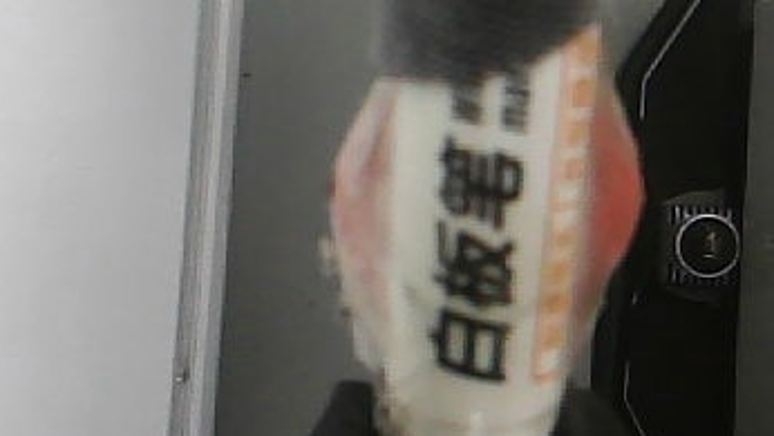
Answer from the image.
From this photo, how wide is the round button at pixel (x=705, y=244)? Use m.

0.049 metres

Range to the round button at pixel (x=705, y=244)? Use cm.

84.4 centimetres

